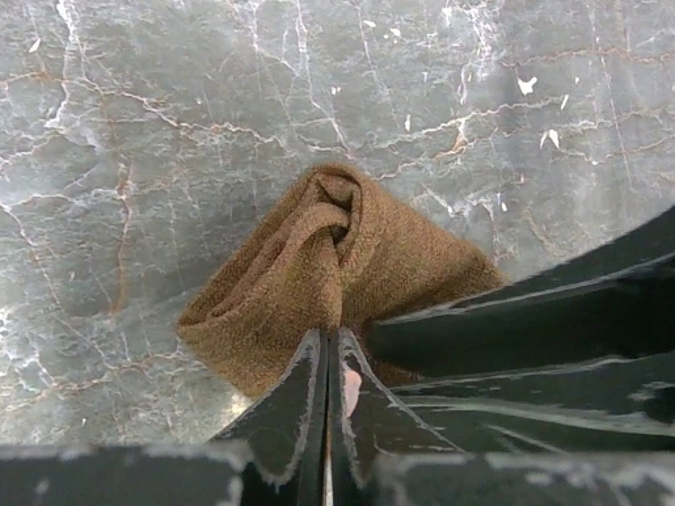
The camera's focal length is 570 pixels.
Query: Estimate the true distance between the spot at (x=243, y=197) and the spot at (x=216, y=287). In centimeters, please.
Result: ~3.1 centimeters
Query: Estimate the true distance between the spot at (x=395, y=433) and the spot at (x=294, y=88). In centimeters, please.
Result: ~13.1 centimeters
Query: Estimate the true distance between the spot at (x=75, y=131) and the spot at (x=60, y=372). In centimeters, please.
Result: ~6.4 centimeters
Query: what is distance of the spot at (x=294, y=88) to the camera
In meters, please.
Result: ~0.183 meters
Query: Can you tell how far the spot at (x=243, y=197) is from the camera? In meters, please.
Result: ~0.173 meters
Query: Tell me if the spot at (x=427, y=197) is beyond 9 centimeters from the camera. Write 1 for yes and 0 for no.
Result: 1
